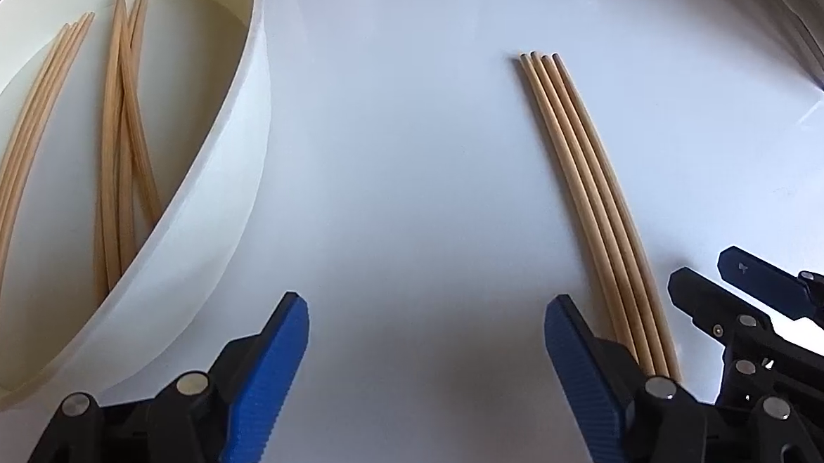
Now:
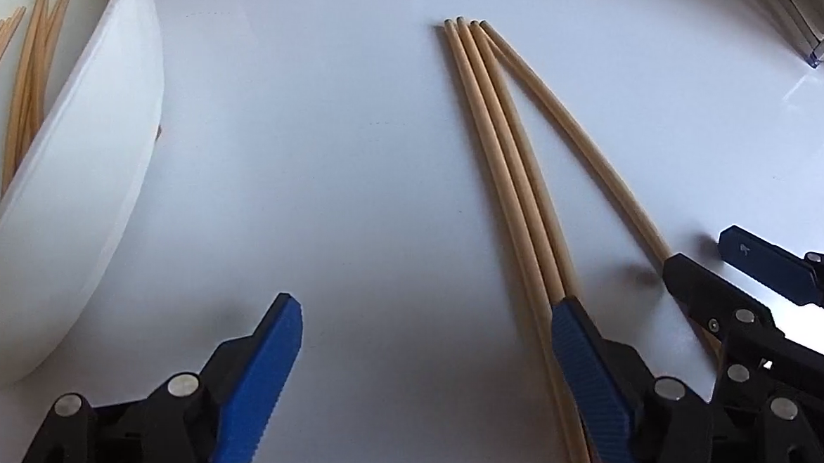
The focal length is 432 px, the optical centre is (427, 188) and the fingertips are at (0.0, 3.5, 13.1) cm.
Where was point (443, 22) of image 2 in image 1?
[519, 55]
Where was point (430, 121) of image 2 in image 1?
[507, 146]
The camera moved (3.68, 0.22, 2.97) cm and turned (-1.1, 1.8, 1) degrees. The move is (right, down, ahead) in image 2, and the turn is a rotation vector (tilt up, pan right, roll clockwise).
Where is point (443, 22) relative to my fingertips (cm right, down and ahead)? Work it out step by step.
In image 1: (519, 55)
Lens distortion: too large to triangulate
Estimated depth ≈ 21.6 cm
Right of the camera ≈ 0.8 cm
Down from the camera ≈ -8.8 cm
Offset = (right, down, depth) - fingertips = (0.8, -8.8, 21.6) - (0.0, 3.5, 13.1) = (0.8, -12.3, 8.5) cm
Would the fingertips close on that exact spot? no
